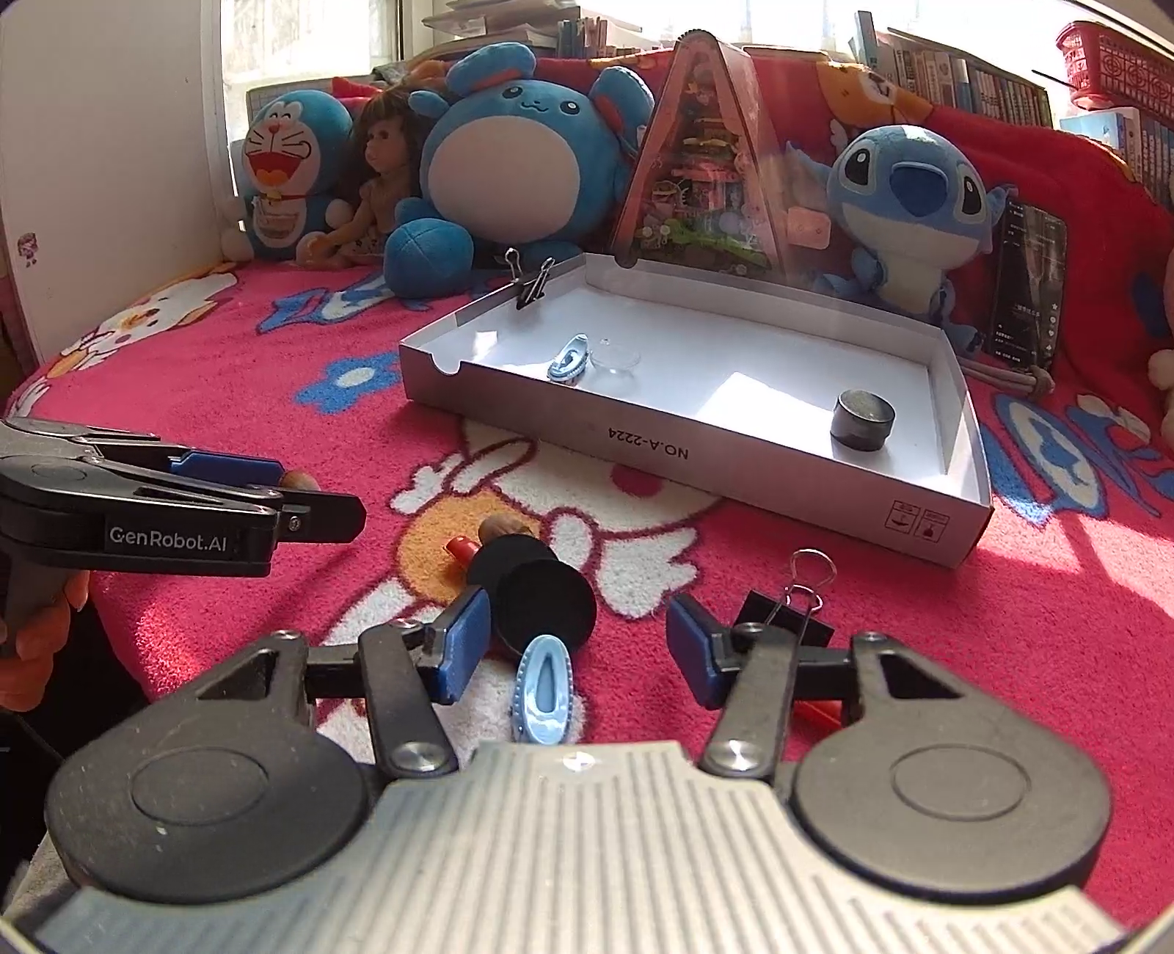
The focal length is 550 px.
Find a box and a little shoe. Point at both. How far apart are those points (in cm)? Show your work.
Box: pixel (734, 448), depth ≈ 21.6 cm
Little shoe: pixel (545, 686), depth ≈ 14.5 cm
Gap in the image plane ≈ 10.0 cm
Depth gap = 21.6 - 14.5 = 7.1 cm
Total distance = √(gap in the image plane² + depth gap²) = √(10.0² + 7.1²) = 12.3 cm
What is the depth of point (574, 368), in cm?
30.9
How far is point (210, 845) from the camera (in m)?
0.035
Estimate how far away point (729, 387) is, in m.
0.309
